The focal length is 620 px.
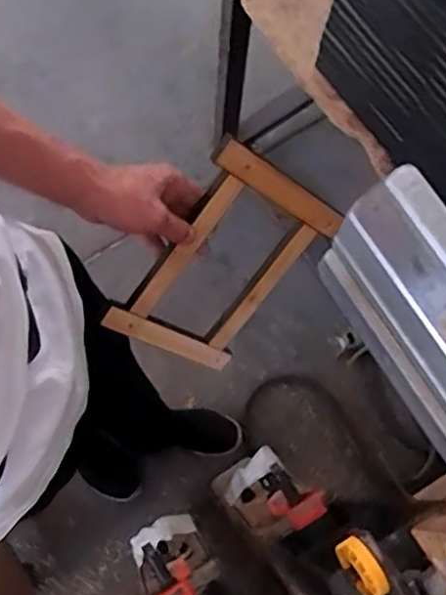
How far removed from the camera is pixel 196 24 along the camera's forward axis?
6.700 ft

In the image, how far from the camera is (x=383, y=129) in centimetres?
91.5

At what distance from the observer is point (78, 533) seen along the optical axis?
54.73 inches

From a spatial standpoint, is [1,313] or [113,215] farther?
[113,215]

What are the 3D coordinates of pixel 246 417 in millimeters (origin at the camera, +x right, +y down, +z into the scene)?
(59, 306, 1546)

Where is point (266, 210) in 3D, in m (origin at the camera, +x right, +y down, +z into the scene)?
(0.106, -0.210, 1.575)

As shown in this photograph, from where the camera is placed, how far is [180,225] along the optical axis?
0.634m

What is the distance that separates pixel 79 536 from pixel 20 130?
3.629ft

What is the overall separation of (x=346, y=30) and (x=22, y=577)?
1172mm

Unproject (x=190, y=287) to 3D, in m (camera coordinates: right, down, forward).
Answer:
(-0.090, -0.021, 1.691)

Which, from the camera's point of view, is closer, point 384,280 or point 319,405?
point 384,280

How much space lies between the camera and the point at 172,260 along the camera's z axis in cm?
66.8

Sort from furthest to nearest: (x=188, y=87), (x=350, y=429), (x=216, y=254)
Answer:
(x=188, y=87) > (x=216, y=254) > (x=350, y=429)

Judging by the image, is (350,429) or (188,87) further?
(188,87)

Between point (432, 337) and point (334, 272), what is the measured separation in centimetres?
7.3

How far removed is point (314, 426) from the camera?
152.0cm

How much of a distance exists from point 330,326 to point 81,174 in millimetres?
1031

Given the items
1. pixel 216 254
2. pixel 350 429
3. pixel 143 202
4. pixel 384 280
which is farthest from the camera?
pixel 216 254

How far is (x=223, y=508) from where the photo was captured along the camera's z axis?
4.588 feet

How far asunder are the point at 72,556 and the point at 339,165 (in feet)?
4.055

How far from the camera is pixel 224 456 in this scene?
1.463 m

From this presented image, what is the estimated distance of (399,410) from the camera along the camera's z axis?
1.403 meters

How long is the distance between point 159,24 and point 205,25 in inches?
6.18
